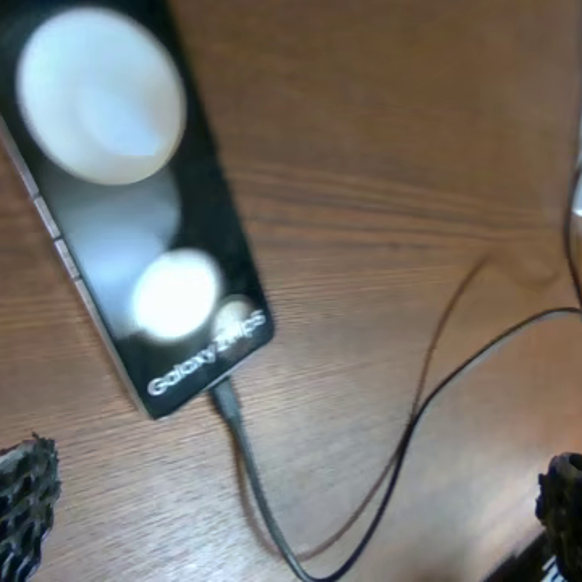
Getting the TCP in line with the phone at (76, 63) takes 3 in to the left and 3 in up.
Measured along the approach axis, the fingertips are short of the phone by 4 in.
